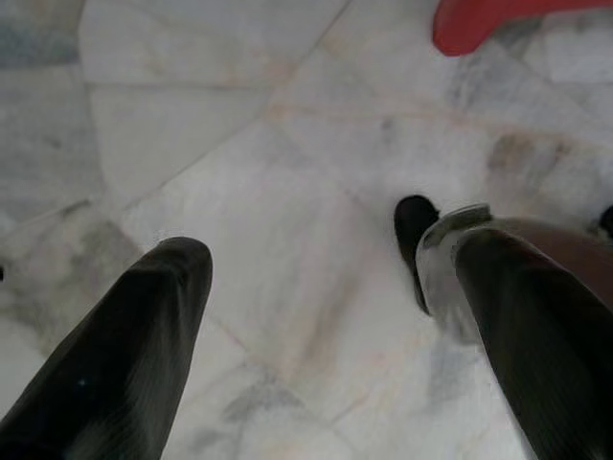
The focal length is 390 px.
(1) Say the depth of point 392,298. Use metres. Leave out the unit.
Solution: 0.638
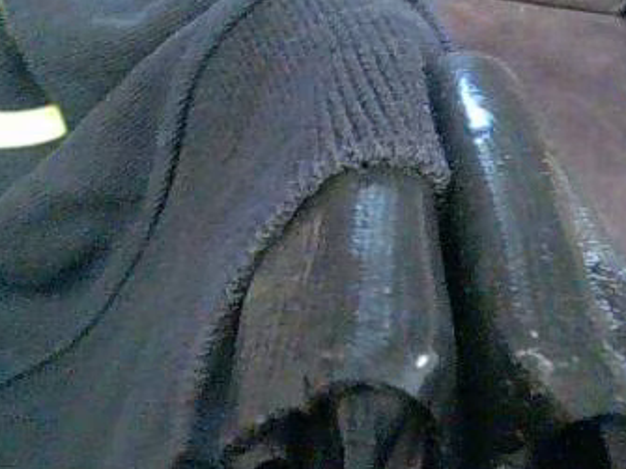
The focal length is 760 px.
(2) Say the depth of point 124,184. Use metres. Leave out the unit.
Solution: 0.118
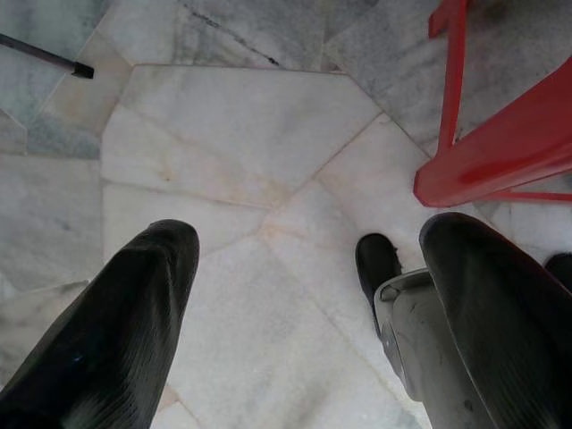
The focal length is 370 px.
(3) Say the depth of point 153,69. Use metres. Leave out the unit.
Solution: 0.703
